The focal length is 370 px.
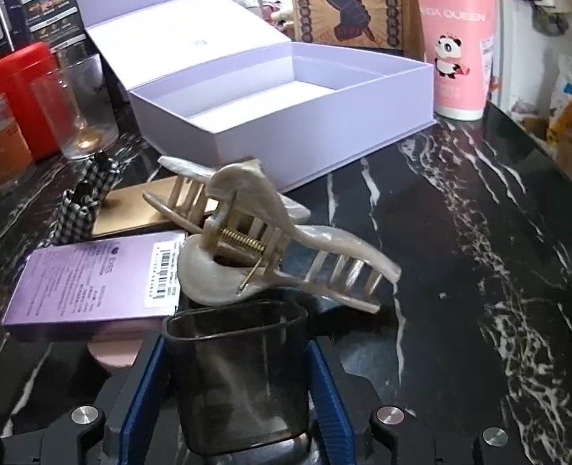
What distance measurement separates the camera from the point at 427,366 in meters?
0.139

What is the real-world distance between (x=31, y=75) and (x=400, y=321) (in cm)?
46.9

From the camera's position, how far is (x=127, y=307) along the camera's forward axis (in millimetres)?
131

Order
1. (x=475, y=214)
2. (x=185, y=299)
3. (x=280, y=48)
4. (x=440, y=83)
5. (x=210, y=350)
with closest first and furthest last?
(x=210, y=350) → (x=185, y=299) → (x=475, y=214) → (x=440, y=83) → (x=280, y=48)

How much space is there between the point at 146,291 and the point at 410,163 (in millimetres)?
215

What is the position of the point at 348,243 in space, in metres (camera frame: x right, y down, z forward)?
(0.024, 0.004, 0.141)

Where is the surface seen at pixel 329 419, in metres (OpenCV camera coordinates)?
(0.013, 0.050, 0.089)

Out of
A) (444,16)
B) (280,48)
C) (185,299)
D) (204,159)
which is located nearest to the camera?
(185,299)

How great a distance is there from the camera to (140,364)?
3.63 inches

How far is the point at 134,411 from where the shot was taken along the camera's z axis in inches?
2.95

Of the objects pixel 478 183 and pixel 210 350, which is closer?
pixel 210 350

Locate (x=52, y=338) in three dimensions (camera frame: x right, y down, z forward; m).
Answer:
(-0.102, 0.047, 0.133)

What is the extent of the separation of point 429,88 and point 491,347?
242 mm

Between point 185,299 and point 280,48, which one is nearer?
point 185,299

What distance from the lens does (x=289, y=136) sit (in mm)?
233

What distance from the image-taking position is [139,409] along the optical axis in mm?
77

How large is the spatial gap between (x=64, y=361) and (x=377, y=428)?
159 mm

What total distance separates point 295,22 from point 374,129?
0.795 ft

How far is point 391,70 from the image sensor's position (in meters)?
0.332

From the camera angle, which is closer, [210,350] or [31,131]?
[210,350]

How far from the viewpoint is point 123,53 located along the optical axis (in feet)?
1.277

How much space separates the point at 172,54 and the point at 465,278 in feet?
1.291

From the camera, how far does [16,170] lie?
34.1 cm
